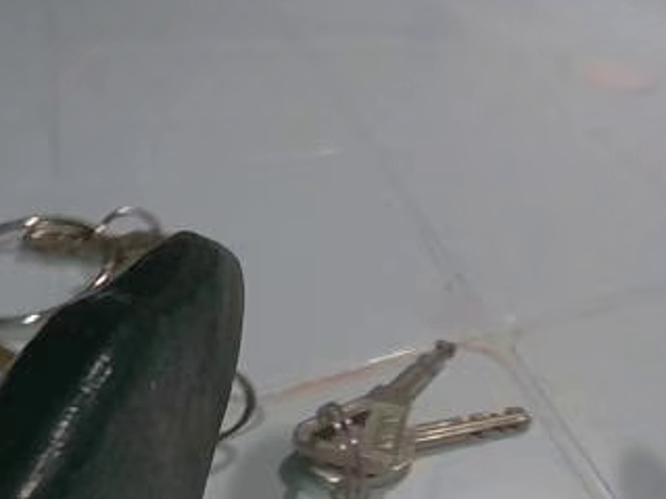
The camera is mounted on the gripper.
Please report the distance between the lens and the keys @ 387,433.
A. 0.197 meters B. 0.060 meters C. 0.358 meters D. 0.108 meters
A. 0.197 meters
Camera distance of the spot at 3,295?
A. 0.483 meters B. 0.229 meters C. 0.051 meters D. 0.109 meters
B. 0.229 meters
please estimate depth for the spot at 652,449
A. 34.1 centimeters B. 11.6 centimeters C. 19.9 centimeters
C. 19.9 centimeters
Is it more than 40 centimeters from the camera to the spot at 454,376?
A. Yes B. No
B. No
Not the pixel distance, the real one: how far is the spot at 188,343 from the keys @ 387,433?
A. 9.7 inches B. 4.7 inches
B. 4.7 inches
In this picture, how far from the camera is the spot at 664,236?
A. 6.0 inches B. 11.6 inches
B. 11.6 inches
